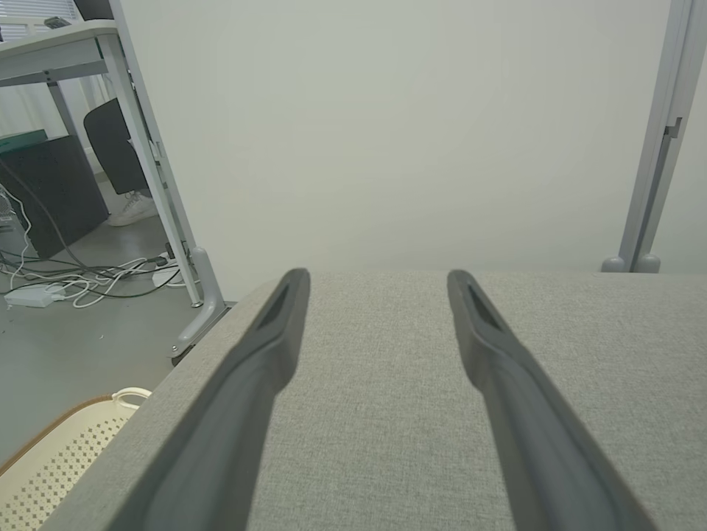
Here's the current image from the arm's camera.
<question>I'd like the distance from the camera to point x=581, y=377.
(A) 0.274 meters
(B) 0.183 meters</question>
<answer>A</answer>
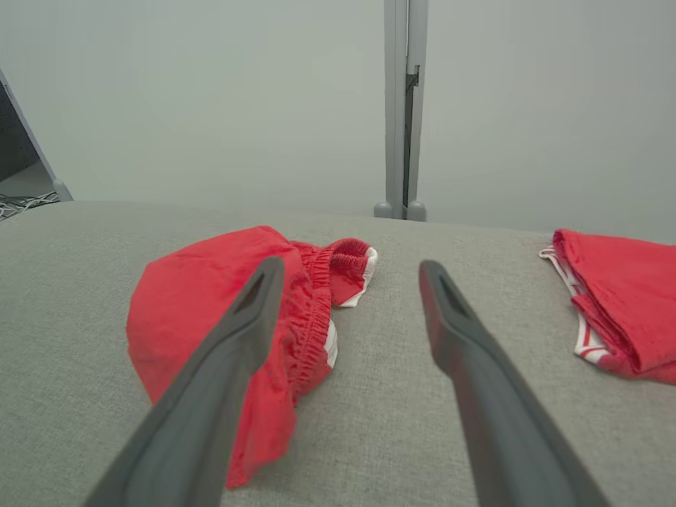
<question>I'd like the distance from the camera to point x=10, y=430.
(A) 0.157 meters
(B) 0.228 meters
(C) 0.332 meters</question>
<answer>B</answer>
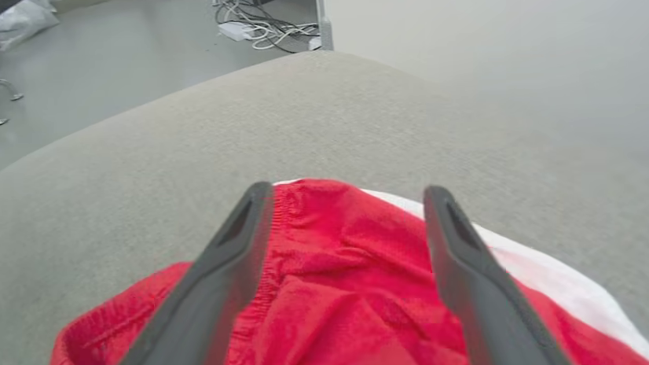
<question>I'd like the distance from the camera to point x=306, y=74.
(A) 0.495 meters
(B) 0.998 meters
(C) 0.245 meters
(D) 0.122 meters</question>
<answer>A</answer>
